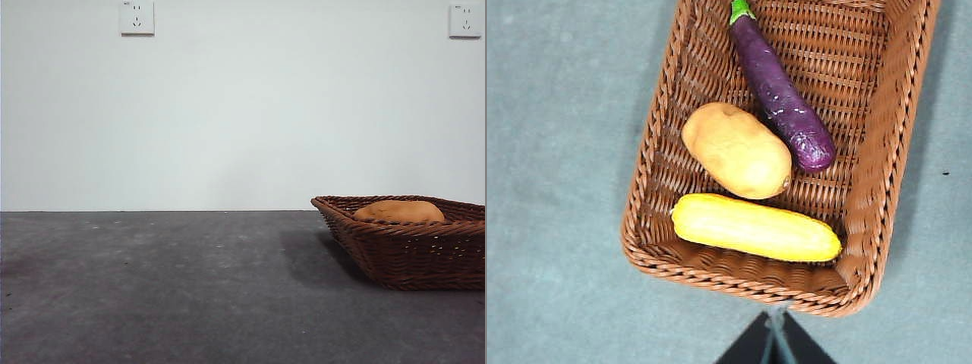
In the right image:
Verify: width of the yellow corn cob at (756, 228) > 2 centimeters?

yes

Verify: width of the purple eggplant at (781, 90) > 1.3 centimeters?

yes

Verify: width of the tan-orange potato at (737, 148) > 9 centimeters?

no

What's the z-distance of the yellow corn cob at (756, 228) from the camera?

around 33.9 centimeters

